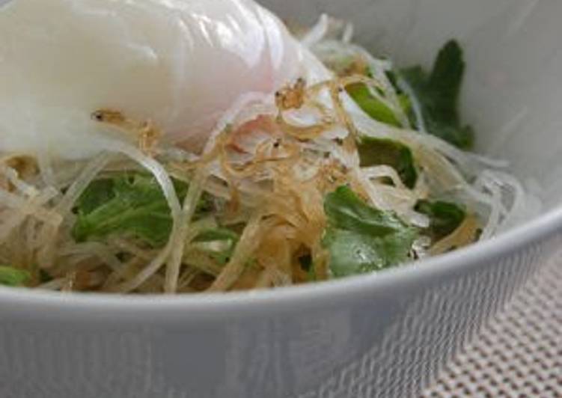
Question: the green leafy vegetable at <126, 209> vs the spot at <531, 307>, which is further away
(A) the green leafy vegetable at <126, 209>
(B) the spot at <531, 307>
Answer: (B) the spot at <531, 307>

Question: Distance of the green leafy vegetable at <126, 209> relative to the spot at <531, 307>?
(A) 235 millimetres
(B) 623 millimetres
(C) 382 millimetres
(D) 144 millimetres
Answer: (D) 144 millimetres

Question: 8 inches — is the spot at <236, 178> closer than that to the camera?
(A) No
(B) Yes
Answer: (A) No

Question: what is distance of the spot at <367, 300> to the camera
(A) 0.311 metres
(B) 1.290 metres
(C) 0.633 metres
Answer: (A) 0.311 metres

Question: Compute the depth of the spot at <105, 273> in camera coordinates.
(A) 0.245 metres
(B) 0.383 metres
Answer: (B) 0.383 metres

